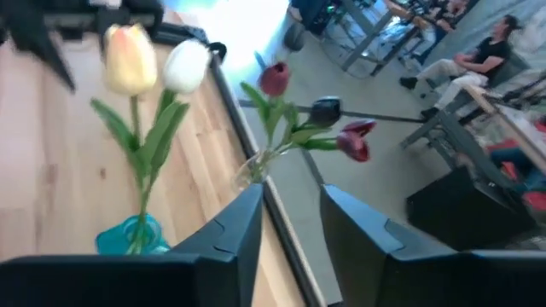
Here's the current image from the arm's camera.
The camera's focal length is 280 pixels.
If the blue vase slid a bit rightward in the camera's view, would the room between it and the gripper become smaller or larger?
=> Smaller
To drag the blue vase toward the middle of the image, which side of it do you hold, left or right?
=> Right
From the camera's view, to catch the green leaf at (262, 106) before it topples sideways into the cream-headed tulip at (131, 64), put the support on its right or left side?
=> Left
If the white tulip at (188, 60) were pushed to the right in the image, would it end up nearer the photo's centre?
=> Yes
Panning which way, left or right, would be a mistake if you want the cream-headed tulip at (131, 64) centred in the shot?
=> Right
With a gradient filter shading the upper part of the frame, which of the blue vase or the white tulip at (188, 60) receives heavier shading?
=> The white tulip
